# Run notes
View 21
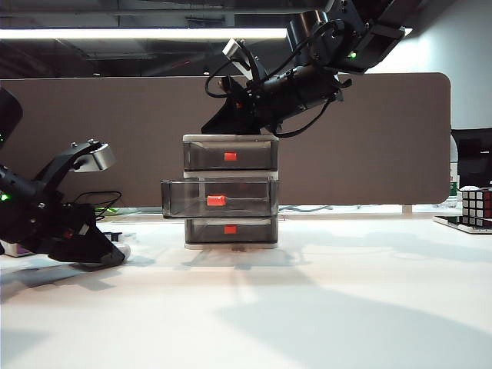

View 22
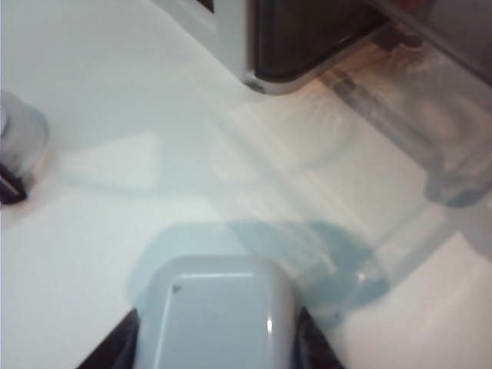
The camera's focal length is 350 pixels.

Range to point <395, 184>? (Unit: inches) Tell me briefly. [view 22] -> About 5.3 in from the camera.
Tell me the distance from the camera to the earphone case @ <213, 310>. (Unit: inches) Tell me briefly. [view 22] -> 3.4 in from the camera.
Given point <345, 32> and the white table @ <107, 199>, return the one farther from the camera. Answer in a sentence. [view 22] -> I think point <345, 32>.
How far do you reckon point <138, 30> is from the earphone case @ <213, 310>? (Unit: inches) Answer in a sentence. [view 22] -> They're about 6.0 in apart.
